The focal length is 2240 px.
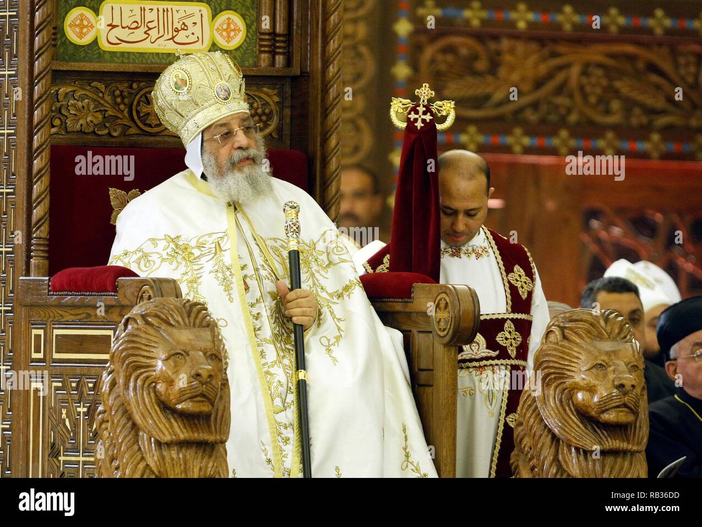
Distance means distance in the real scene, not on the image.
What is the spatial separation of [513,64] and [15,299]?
11.3 m

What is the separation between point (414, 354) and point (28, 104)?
1.77 m

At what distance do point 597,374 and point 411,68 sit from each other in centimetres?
1207

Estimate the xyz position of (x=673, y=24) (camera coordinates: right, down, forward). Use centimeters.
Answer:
(282, -209, 1963)

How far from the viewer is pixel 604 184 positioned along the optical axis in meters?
19.8

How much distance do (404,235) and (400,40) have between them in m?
8.87

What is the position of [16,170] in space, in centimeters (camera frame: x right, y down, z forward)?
(-126, -35, 845)

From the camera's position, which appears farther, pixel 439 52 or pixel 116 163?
pixel 439 52

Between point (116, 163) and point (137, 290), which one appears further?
point (116, 163)

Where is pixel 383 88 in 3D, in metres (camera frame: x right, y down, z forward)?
(0.26, -1.42, 18.20)

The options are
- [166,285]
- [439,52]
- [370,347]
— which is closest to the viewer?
[166,285]

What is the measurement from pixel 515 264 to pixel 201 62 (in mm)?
1733

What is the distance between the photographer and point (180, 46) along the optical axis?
10.3 metres

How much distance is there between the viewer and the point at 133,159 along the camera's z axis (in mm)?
9890

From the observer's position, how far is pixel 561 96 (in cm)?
1930

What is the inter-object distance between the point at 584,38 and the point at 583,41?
3cm

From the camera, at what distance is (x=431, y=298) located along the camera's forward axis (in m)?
8.41

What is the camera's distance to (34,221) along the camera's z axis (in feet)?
27.9

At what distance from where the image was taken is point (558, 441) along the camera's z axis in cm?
665

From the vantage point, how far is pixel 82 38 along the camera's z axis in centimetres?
1021

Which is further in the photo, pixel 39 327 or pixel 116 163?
pixel 116 163

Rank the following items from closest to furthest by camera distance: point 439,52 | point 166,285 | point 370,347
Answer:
point 166,285, point 370,347, point 439,52

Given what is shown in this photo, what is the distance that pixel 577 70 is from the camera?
19299 millimetres
